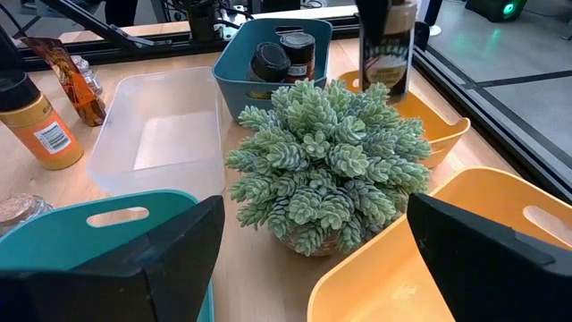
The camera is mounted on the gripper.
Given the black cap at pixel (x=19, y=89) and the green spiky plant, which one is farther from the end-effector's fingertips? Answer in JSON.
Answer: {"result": "black cap"}
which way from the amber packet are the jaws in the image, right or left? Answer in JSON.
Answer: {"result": "right"}
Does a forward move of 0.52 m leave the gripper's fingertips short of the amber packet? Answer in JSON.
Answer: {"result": false}
